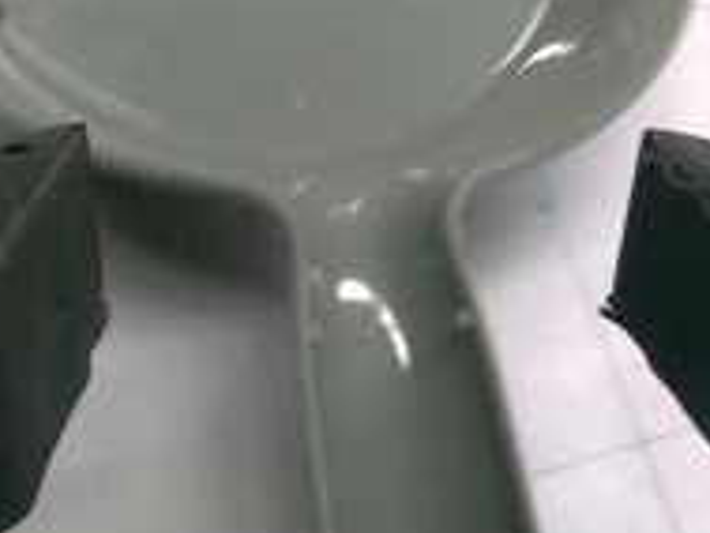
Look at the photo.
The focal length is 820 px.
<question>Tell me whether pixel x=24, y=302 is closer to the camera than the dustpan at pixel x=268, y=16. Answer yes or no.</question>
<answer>yes</answer>
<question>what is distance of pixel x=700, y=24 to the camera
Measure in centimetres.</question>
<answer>approximately 20.4 centimetres</answer>
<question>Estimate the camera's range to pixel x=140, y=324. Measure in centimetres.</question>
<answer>approximately 14.7 centimetres</answer>
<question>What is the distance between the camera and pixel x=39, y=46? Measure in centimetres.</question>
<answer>approximately 16.2 centimetres</answer>
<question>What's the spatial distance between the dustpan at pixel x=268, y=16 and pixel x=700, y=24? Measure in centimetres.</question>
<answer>approximately 10.8 centimetres</answer>
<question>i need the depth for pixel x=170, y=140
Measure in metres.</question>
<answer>approximately 0.160 metres</answer>
